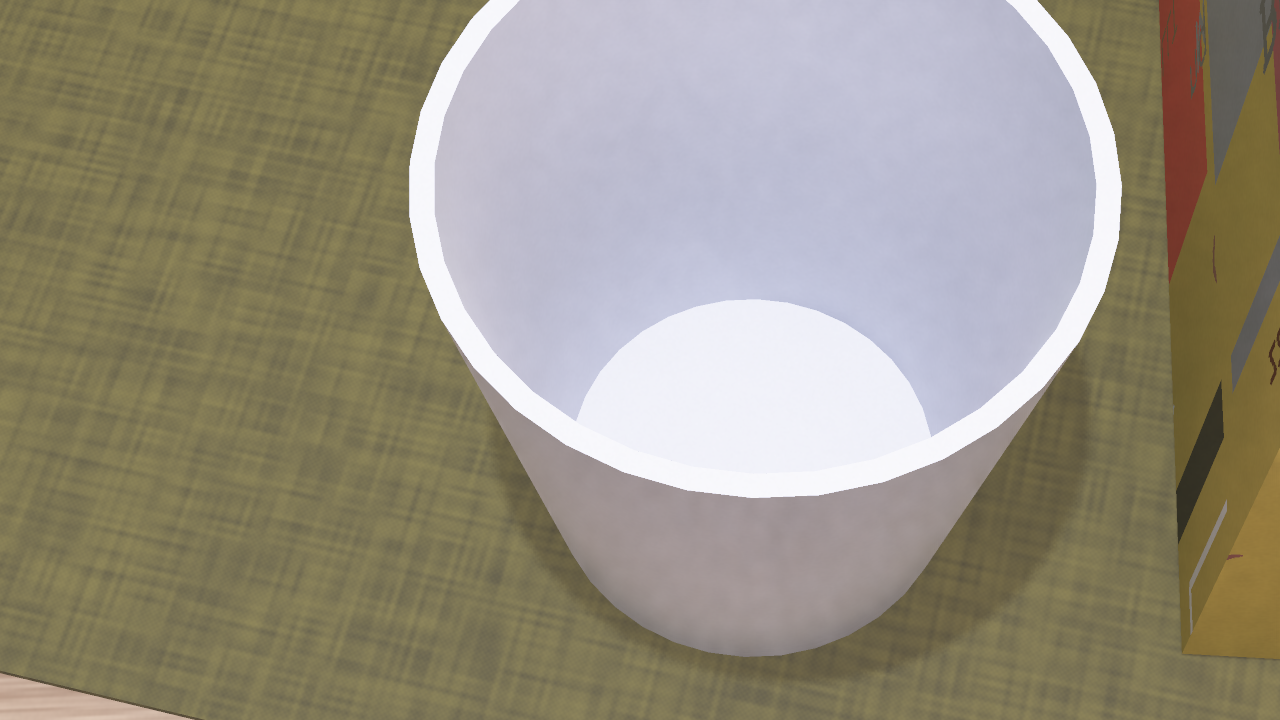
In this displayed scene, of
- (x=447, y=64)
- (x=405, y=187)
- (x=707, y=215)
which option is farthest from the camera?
(x=405, y=187)

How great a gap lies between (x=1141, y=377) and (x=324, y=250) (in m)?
0.128

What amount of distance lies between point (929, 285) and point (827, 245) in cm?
1.9

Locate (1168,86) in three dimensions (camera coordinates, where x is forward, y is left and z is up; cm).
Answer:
(39.4, -8.4, 4.3)

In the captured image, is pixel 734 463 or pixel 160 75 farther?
pixel 160 75

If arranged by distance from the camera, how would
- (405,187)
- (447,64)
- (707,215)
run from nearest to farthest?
(447,64)
(707,215)
(405,187)

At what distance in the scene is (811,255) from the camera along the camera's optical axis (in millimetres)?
370

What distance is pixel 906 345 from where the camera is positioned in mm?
369

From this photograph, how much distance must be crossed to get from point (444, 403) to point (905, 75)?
0.092 meters

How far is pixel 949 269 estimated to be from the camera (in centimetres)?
34.9

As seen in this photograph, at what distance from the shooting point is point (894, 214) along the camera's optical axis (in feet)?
1.158

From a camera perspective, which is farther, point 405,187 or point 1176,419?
point 405,187

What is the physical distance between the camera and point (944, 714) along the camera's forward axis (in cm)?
35.3

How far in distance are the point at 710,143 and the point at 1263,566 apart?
96mm

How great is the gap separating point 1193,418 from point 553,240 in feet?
0.313

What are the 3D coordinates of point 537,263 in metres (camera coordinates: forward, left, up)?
(0.343, 0.014, 0.013)

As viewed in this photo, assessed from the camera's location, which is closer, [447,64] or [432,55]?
[447,64]

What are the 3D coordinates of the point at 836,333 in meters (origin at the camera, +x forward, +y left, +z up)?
(0.378, -0.030, 0.004)

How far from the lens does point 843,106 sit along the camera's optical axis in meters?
0.342

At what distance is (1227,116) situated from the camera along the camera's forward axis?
34.1cm

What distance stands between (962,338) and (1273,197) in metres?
0.058

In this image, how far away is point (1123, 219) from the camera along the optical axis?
1.281 feet

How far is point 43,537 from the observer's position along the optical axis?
36.9cm
